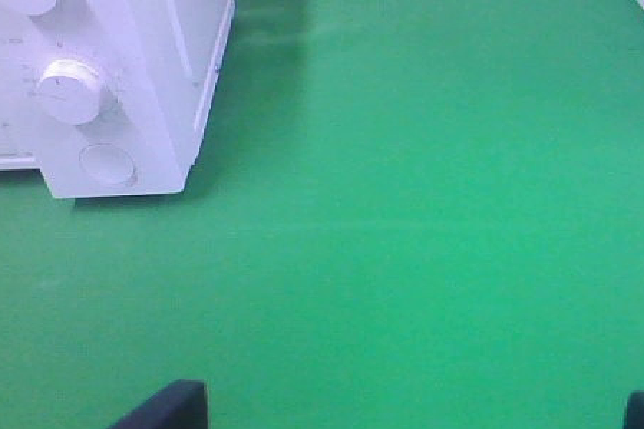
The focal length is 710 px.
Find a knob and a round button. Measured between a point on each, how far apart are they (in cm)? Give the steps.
Knob: at (72, 92), depth ≈ 44.0 cm
Round button: at (108, 164), depth ≈ 49.8 cm
Offset in the image plane ≈ 3.7 cm
Depth offset = 49.8 - 44.0 = 5.8 cm
Distance = sqrt(offset in the image plane^2 + depth offset^2) = sqrt(3.7^2 + 5.8^2) = 6.9 cm
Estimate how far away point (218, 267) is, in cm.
48.7
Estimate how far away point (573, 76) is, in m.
0.646
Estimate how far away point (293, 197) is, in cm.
53.6
